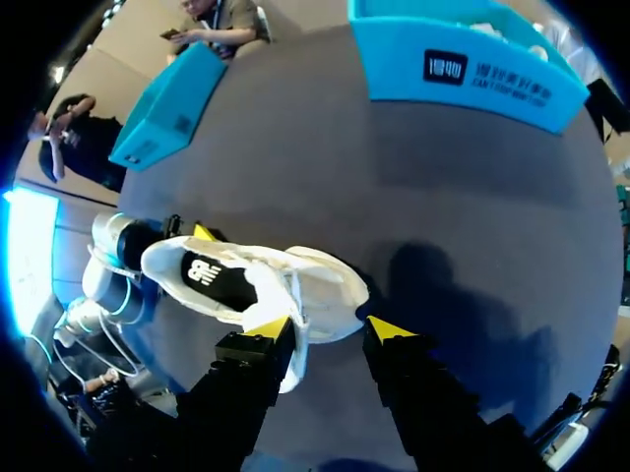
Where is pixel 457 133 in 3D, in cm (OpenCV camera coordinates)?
(17.4, -14.8, 21.4)

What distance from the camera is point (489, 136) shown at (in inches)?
7.83

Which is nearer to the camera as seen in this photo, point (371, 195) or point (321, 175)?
point (371, 195)

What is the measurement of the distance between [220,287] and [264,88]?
1.248 feet

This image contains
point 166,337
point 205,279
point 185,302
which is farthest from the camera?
point 166,337

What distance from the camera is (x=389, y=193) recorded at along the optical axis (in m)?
0.234

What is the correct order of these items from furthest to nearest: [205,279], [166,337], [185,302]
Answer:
[166,337], [205,279], [185,302]

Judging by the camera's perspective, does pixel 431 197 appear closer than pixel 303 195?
Yes

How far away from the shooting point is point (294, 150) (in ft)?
0.906

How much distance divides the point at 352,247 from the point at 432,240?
0.093 meters

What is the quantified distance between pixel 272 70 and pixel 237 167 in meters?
0.255

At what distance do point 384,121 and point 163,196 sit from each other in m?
0.492

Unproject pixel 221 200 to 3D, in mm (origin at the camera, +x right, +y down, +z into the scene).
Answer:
(-177, -69, 305)

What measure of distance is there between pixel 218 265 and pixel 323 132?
0.767ft

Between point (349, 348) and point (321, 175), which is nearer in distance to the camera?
point (349, 348)

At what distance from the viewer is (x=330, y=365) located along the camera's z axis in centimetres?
23.0

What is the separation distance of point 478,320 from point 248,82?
60.3 cm

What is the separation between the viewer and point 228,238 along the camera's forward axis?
0.291 m

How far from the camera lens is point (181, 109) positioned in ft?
1.023

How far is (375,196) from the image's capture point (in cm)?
23.8

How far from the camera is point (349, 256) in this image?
0.239 metres

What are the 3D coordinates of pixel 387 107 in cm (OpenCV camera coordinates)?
(8.4, -19.3, 24.4)

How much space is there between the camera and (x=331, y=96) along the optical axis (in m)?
0.272
